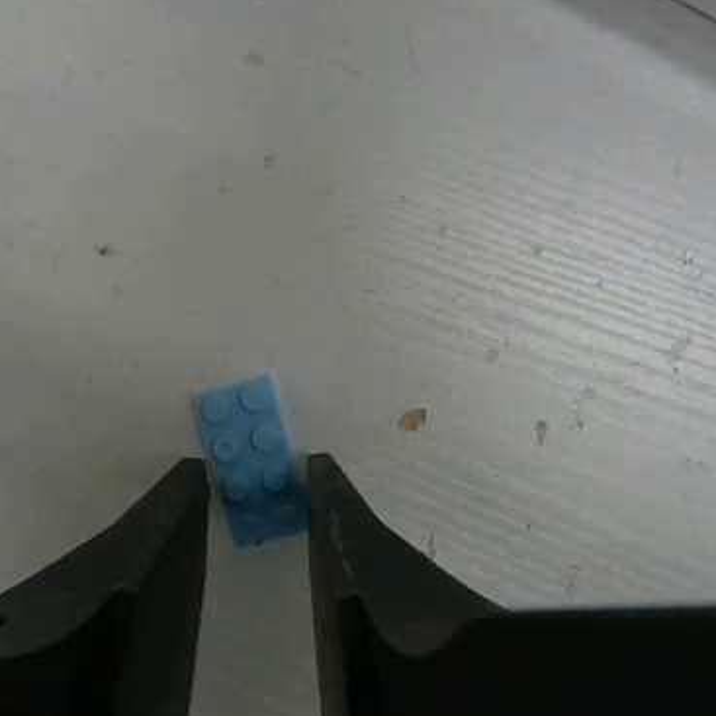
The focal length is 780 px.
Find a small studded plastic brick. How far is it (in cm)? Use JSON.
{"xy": [237, 415], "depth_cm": 15.4}
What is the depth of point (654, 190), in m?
0.147
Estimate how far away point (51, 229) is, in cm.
15.9
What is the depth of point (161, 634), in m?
0.098
